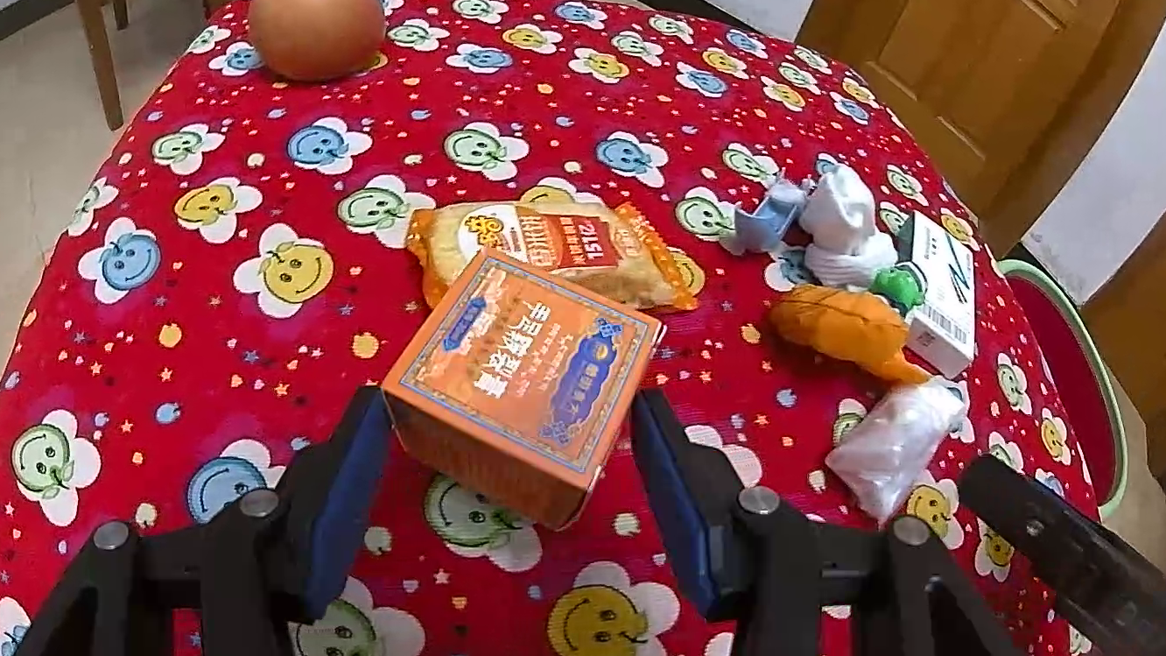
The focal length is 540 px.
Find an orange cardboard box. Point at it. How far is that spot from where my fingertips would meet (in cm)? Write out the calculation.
Where the fingertips would meet: at (515, 400), depth ≈ 13.1 cm
Orange cardboard box: at (523, 382), depth ≈ 10.8 cm
Ahead = object depth - fingertip depth = 10.8 - 13.1 = -2.3 cm
Right of the fingertips ≈ 0.2 cm
Down from the fingertips ≈ -1.0 cm
Straight-line distance = √(ahead² + right² + down²) = √((-2.3)² + 0.2² + (-1.0)²) = 2.5 cm
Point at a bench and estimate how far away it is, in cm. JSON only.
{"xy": [173, 347], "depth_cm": 15.8}
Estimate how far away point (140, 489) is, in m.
0.125
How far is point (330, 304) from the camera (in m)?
0.182
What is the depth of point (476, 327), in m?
0.116
